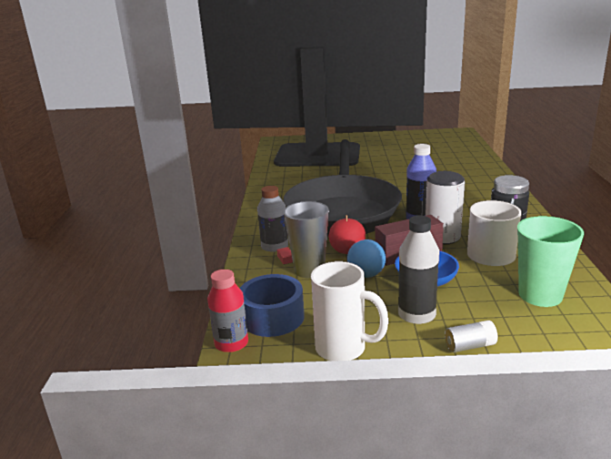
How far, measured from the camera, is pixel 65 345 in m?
2.108

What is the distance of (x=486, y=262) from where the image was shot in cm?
97.9

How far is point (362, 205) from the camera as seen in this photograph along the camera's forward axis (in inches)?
48.26

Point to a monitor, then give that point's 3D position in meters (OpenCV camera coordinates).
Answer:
(315, 68), at (0.024, -0.393, 1.416)

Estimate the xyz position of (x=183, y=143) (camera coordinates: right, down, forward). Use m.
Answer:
(-0.444, -0.313, 2.121)

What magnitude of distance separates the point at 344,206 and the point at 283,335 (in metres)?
0.455

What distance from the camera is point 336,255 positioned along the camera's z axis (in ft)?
3.419

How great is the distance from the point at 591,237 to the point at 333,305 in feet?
7.453

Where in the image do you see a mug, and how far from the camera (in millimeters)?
(493, 234), 953 millimeters

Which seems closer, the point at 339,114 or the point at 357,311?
the point at 357,311

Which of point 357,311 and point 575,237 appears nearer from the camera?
point 357,311

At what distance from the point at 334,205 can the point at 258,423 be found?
86.0 cm

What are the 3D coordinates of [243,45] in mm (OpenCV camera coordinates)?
(-154, -454, 1439)

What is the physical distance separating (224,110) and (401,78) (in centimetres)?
46.3

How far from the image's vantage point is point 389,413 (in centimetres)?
39.4

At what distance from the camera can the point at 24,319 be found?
2.279m

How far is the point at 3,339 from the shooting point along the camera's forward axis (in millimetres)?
2167

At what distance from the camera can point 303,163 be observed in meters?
1.470

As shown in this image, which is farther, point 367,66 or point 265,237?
point 367,66

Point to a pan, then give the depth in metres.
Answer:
(349, 195), 1.272 metres
